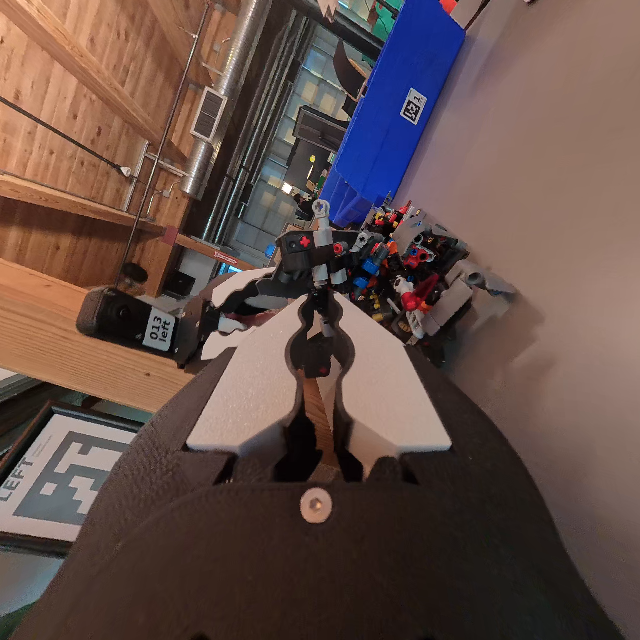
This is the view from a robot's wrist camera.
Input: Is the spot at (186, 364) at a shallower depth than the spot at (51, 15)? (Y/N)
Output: Y
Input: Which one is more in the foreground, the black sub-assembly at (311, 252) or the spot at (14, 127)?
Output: The black sub-assembly at (311, 252)
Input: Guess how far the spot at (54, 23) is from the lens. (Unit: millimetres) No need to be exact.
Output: 1976 mm
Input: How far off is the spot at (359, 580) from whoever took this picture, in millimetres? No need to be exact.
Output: 41 mm
